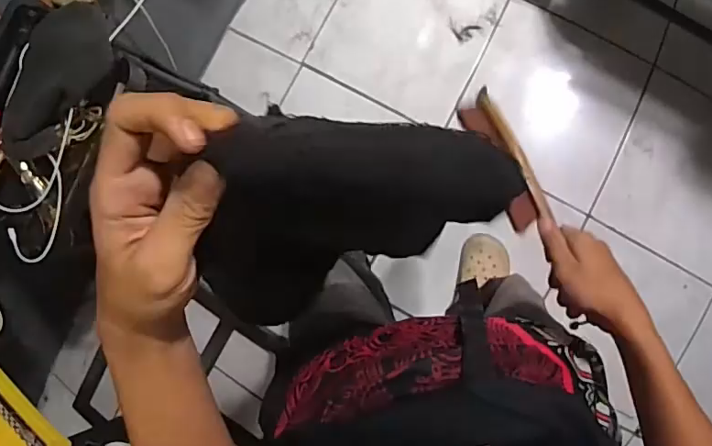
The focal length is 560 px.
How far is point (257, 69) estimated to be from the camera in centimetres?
141.6

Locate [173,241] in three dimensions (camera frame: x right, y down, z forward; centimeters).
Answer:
(-7.7, 0.9, 23.1)

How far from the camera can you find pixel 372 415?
0.42 m

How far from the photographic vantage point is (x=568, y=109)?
48.52 inches

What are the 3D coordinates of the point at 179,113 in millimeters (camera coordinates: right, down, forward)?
(-67, -41, 204)

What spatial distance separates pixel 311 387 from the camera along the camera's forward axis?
52.6 centimetres

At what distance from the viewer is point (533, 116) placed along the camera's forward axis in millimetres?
1256

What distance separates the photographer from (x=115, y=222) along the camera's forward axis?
0.23m

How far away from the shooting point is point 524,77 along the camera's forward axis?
1.24 meters

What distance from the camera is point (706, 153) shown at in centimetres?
112.4

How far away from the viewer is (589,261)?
46.3cm
